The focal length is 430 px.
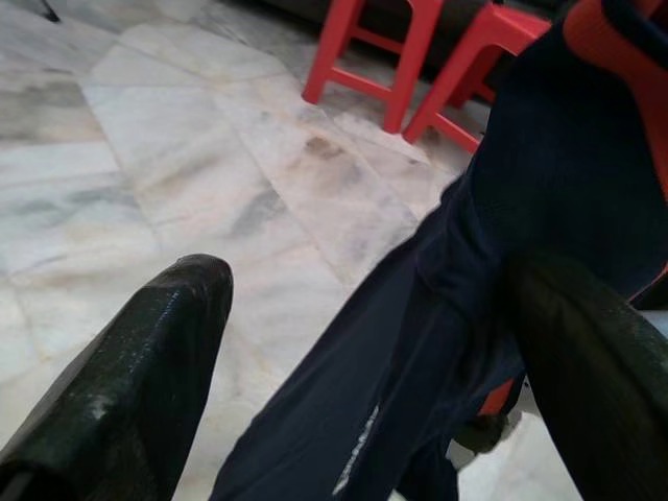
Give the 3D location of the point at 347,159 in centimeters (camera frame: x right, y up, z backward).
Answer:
(1.8, 27.5, -127.1)

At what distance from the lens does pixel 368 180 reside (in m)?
1.248

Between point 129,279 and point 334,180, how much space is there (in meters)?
0.596

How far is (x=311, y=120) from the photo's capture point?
4.318ft

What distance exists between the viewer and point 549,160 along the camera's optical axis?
0.095 meters

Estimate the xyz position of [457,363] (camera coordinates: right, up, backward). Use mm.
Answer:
(29, -28, -105)

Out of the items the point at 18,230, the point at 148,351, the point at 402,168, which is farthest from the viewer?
the point at 402,168

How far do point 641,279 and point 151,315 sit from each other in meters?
0.104

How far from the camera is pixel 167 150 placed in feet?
3.550

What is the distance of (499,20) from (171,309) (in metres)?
1.244

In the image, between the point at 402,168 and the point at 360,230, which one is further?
the point at 402,168

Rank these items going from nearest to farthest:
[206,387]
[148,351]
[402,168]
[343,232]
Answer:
[148,351]
[206,387]
[343,232]
[402,168]

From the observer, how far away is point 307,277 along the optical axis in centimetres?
99.4

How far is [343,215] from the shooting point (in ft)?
3.740

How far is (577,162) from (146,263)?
929mm

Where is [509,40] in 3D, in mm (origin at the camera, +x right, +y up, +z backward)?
(434, 542, -1081)

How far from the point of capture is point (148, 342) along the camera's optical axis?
62 mm

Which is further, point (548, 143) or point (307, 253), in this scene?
point (307, 253)

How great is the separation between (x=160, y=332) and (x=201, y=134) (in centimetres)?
118.8

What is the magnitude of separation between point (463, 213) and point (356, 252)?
98.4 centimetres

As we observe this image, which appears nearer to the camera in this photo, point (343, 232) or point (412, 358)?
point (412, 358)

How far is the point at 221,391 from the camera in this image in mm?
797

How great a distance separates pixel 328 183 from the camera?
118.9cm
